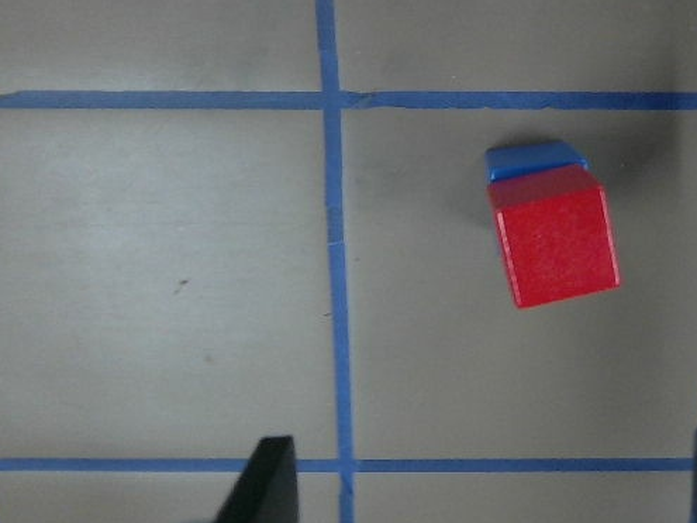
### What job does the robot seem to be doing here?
It seems to be stacking or unstacking colored blocks.

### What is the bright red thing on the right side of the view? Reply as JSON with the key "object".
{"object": "block"}

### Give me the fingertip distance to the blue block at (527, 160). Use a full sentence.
The distance separating the blue block at (527, 160) from the fingertips is 20.3 centimetres.

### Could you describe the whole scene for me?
The camera looks down on a greyish surface marked with strips of blue tape that form a grid. A red block and a blue block sit together inside one of the grid's cells, with the red one covering part of the blue one. A dark shape, probably part of the gripper, pokes in at the bottom edge.

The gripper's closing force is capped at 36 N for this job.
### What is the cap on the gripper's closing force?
36 N

